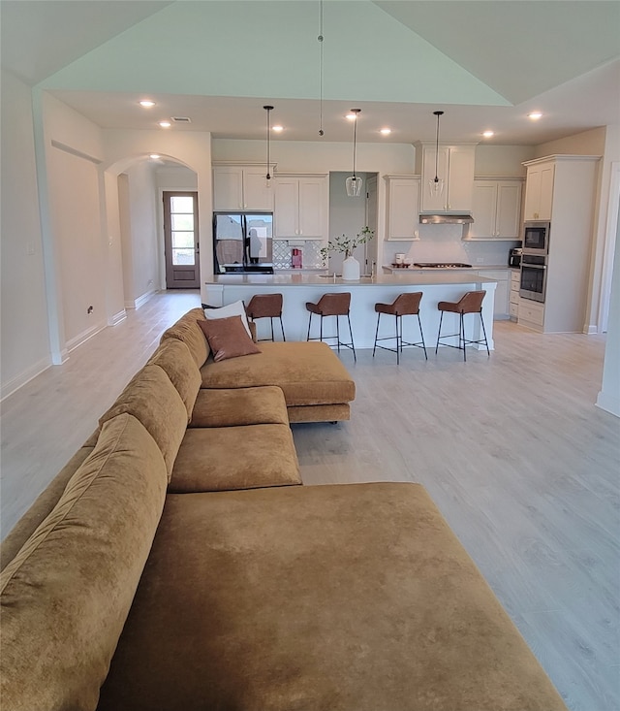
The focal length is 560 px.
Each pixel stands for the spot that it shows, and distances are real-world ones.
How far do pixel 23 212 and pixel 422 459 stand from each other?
174 inches

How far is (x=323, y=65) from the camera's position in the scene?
584 cm

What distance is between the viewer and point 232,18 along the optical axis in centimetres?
553

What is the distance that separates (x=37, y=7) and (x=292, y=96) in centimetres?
244

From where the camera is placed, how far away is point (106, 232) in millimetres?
8258

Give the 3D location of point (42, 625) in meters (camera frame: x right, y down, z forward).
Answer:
(-0.50, 0.50, 1.05)

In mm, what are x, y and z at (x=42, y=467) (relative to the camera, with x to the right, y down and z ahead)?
(-1683, 700, 3543)

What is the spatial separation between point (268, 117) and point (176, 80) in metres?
1.47

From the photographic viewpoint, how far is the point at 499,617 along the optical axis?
151 centimetres

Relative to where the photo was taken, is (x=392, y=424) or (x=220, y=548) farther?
(x=392, y=424)

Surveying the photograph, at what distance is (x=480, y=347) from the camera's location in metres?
7.03

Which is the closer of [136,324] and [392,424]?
[392,424]

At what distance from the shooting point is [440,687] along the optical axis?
50.0 inches

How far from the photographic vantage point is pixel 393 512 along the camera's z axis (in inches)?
80.2

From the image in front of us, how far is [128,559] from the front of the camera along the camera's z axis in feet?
4.67

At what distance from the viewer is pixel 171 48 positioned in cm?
562

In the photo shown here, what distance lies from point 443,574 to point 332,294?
4780mm

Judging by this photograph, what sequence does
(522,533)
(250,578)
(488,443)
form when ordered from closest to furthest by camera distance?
(250,578)
(522,533)
(488,443)

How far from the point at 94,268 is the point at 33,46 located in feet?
10.9

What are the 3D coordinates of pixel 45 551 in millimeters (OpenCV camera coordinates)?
(-582, 430, 1239)

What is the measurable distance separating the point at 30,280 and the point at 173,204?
7.83 m

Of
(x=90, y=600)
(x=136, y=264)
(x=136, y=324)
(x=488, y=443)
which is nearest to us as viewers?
(x=90, y=600)

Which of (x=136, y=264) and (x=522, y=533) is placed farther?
(x=136, y=264)
